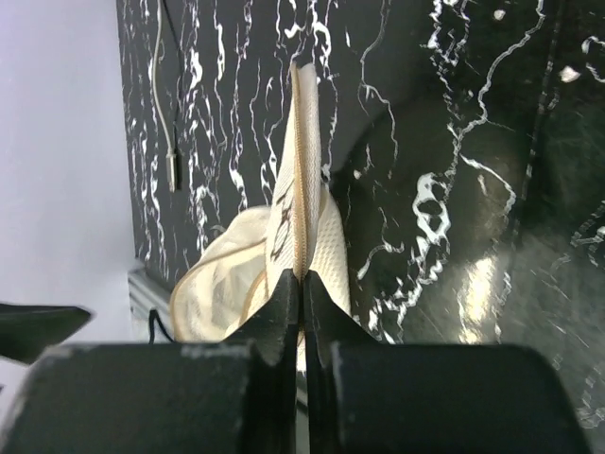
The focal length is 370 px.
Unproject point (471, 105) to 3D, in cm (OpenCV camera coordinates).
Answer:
(9.3, -7.1, 20.8)

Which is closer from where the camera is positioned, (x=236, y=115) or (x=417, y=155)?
(x=417, y=155)

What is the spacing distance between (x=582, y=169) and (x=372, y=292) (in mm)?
153

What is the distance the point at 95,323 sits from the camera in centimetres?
67.7

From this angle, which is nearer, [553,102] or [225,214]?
[553,102]

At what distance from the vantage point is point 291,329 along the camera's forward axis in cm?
8.7

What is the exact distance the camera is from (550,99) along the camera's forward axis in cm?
18.1

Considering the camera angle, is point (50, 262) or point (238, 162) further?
point (50, 262)

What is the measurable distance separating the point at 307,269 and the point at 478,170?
0.429 feet

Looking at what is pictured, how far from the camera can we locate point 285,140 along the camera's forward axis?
31.5 cm

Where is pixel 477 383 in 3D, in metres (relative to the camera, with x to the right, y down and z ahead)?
(0.015, 0.013, 0.031)

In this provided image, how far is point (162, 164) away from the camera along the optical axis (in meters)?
0.512

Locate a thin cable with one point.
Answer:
(170,148)

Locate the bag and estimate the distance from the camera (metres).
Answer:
(304, 213), 0.144 metres

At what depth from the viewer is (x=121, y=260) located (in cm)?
67.6

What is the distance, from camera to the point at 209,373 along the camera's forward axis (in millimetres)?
32

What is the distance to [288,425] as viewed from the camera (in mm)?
62

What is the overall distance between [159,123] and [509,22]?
43.8cm

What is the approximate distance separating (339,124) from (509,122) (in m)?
0.119
